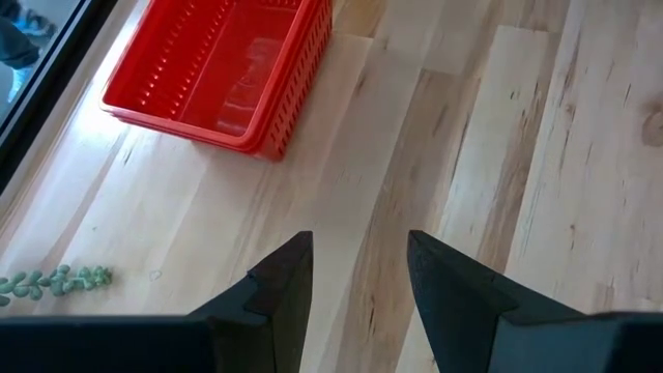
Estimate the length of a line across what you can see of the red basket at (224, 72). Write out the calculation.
True size ≈ 12.4 cm
Opposite edges: (133, 36), (312, 83)
Apparent size = √((312 − 133)² + (83 − 36)²) = 185 px
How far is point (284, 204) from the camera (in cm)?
24.5
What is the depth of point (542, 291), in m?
0.20
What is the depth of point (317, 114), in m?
0.26
